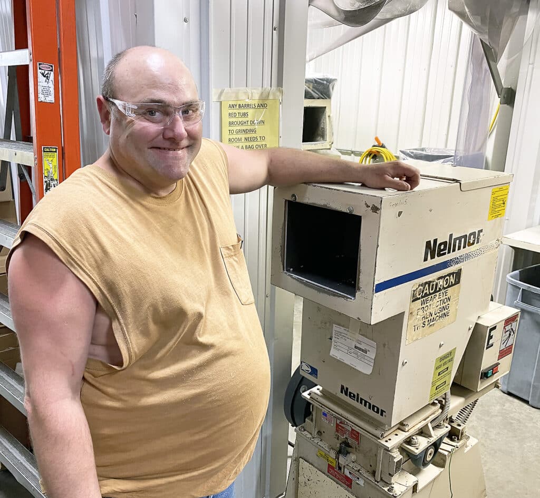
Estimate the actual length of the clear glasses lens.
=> Around 0.17m
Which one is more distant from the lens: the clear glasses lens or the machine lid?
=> The machine lid
